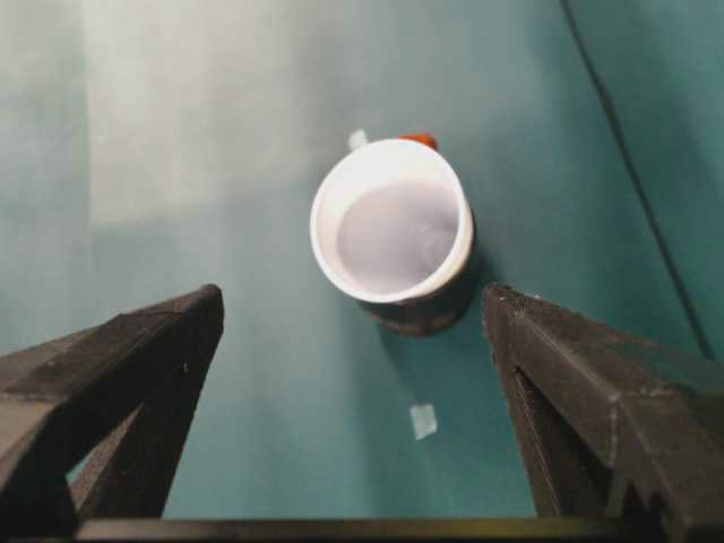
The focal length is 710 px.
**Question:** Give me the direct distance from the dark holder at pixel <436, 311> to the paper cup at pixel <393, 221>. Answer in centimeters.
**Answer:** Approximately 6.5 centimeters.

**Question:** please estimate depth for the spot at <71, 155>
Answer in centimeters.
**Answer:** Approximately 49.3 centimeters.

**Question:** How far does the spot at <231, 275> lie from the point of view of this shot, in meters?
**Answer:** Approximately 0.436 meters.

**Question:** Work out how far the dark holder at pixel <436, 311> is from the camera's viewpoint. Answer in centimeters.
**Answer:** Approximately 34.4 centimeters.

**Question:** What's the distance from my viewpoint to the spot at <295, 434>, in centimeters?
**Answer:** Approximately 39.3 centimeters.

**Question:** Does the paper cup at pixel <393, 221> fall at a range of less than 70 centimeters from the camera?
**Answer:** Yes.

